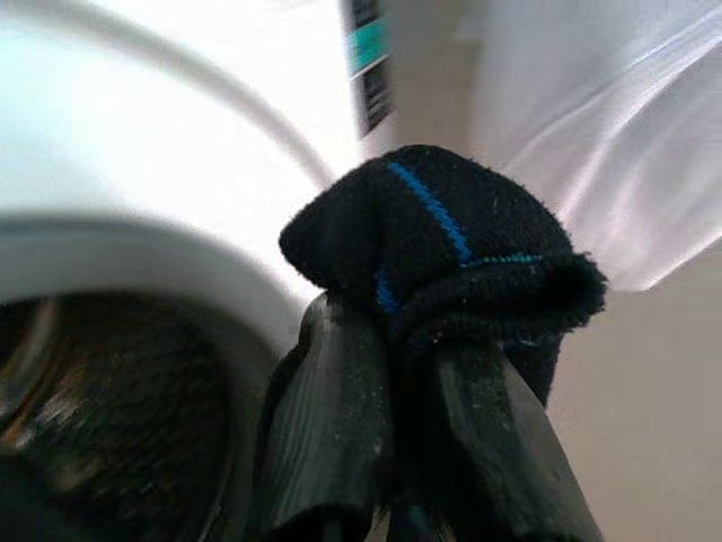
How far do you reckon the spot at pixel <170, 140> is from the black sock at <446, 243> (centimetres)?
around 12.9 centimetres
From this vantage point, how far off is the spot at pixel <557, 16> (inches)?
around 6.8 inches
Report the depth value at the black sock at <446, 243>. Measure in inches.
around 2.6 inches
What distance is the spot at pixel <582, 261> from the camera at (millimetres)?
around 64 millimetres
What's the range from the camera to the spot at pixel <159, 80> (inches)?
around 5.8 inches
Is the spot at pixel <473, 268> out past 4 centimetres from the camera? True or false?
true
